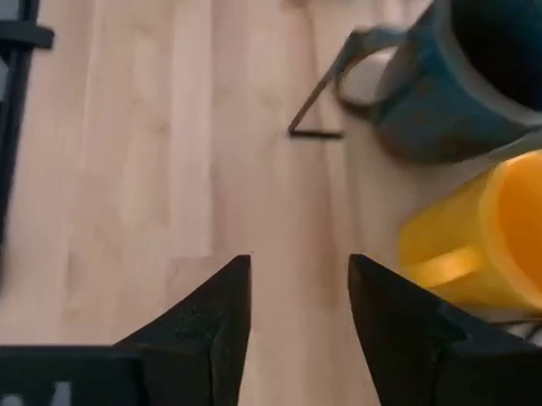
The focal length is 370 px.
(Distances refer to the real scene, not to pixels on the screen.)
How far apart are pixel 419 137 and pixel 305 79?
25.6cm

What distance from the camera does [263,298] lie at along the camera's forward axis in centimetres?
38.6

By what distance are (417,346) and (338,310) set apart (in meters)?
0.350

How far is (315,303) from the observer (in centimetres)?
39.7

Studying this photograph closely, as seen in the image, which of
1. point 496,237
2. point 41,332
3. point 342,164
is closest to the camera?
point 496,237

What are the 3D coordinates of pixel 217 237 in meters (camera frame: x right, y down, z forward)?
(-0.057, 0.037, 0.393)

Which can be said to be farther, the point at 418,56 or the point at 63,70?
the point at 63,70

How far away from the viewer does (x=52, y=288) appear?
0.343 metres

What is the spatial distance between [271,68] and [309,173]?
0.481 feet

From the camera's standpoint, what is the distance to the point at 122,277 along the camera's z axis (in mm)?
360

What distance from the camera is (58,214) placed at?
36.2 centimetres

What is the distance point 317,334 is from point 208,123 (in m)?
0.264

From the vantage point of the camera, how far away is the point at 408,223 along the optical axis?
0.908 ft

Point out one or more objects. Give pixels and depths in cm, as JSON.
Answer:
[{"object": "wooden table", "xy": [137, 169], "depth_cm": 39.3}]

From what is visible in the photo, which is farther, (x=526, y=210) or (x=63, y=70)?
(x=63, y=70)

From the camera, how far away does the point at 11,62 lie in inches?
15.54

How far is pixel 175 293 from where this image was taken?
36.7 cm

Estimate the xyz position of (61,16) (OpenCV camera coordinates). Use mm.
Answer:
(-243, -217, 424)
